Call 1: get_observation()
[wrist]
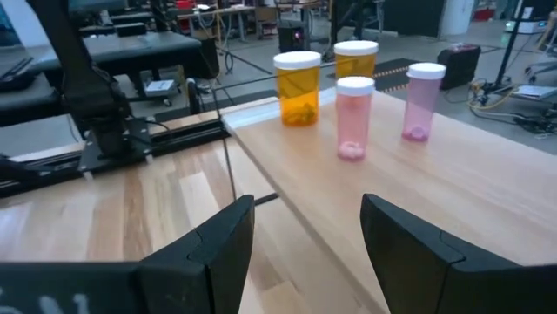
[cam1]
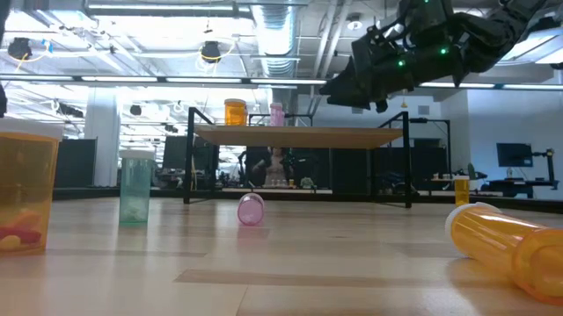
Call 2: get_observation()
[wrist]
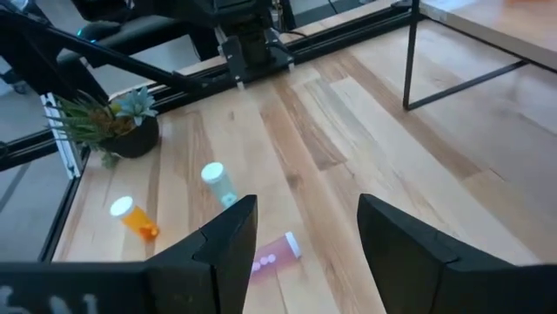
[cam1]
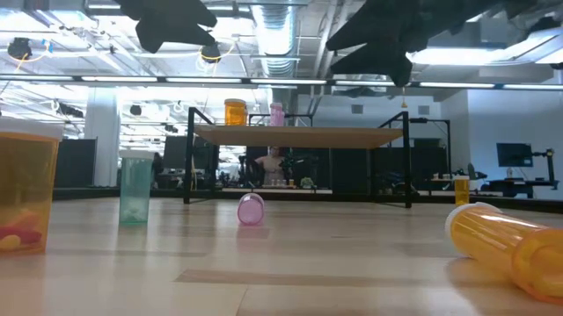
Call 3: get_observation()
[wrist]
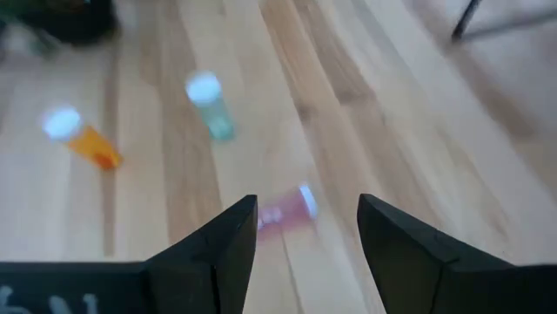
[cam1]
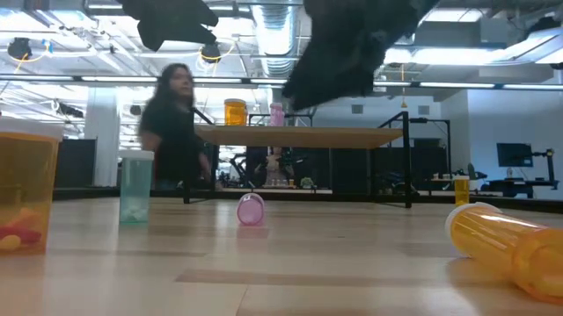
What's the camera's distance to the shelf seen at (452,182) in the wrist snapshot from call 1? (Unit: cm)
About 19.5 cm from the camera.
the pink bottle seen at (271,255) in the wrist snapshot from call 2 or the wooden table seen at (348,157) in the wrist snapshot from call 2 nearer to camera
The pink bottle is the nearer one.
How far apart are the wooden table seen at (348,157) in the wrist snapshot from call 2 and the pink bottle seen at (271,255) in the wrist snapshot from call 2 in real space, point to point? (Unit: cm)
Roughly 16.0 cm in a straight line.
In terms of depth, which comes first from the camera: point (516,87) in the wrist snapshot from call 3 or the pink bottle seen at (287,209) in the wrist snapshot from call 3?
The pink bottle seen at (287,209) in the wrist snapshot from call 3, I think.
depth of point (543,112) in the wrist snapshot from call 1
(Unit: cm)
Close to 234.1 cm.
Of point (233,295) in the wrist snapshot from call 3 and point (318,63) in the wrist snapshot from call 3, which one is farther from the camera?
Point (318,63) in the wrist snapshot from call 3 sits farther back.
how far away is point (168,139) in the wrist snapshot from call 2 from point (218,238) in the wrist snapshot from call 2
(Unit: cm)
About 46.6 cm.
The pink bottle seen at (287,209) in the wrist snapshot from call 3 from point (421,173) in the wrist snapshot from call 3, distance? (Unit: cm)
The distance is about 12.0 cm.
